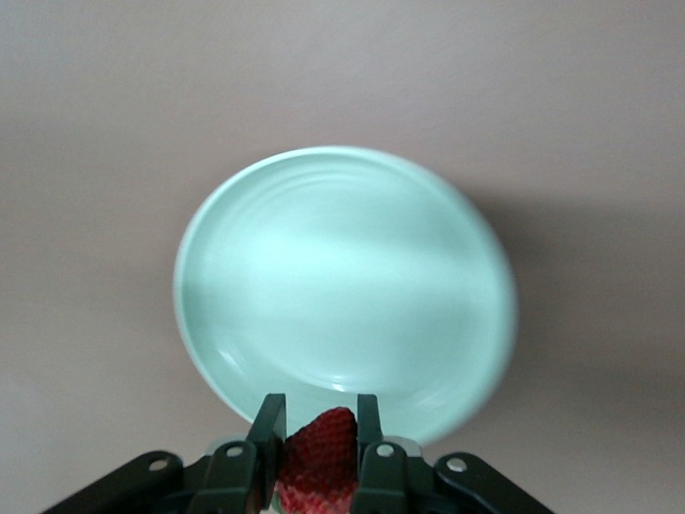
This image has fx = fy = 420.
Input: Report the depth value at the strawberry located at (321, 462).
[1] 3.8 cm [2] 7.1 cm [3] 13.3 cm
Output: [3]
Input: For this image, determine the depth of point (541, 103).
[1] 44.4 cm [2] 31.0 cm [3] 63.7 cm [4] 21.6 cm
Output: [4]
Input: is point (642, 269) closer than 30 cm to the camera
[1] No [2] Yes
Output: [2]
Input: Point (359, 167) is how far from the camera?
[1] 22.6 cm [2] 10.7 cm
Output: [1]
